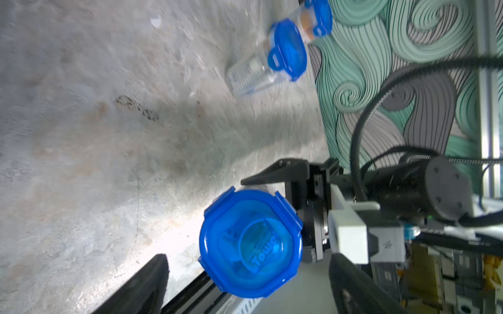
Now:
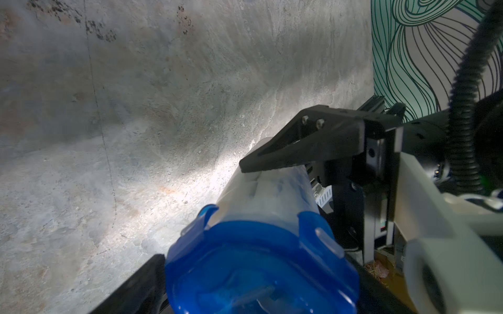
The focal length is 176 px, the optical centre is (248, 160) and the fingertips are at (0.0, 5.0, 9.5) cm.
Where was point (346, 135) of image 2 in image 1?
[300, 167]
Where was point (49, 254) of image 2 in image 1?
[80, 273]
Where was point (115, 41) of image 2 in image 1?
[157, 120]
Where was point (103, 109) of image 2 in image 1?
[142, 161]
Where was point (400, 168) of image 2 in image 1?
[331, 192]
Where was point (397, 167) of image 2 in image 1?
[330, 192]
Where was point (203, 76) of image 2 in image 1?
[208, 142]
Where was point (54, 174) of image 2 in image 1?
[101, 206]
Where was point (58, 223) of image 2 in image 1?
[94, 245]
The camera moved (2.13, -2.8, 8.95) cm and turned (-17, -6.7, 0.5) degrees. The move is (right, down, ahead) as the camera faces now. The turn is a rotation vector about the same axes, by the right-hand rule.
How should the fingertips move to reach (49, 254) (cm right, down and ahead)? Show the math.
Same point in image 1: (80, 273)
Lens distortion: small
With the camera's turn undone = (80, 273) rotated by (17, 6.7, -0.5) degrees = (133, 204)
Parallax in x = 133 - 49 = 84 px
Pixels from centre = 133 - 248 = -115 px
Depth = (focal length * move right - pixels from centre * move ahead) / parallax = (176 * 2.13 - (-115) * 8.95) / 84 = (374.88 - (-1029.25)) / 84 = 1404.13 / 84 = 16.7 cm
Right of the camera ~ -18.9 cm
Down from the camera ~ 8.4 cm
Offset = (right, down, depth) - fingertips = (-18.9, 8.4, 16.7) - (0.0, 5.0, 9.5) = (-18.9, 3.4, 7.2) cm
Between the fingers? no
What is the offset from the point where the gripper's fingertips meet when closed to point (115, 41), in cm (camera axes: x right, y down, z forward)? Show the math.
Same point in image 1: (157, 120)
Lens distortion: small
With the camera's turn undone = (157, 120) rotated by (17, 6.7, -0.5) degrees = (172, 64)
Parallax in x = 172 - 115 = 57 px
Pixels from centre = 172 - 248 = -76 px
Depth = (focal length * move right - pixels from centre * move ahead) / parallax = (176 * 2.13 - (-76) * 8.95) / 57 = (374.88 - (-680.2)) / 57 = 1055.08 / 57 = 18.5 cm
Right of the camera ~ -13.9 cm
Down from the camera ~ -11.6 cm
Offset = (right, down, depth) - fingertips = (-13.9, -11.6, 18.5) - (0.0, 5.0, 9.5) = (-13.9, -16.6, 9.0) cm
Between the fingers? no
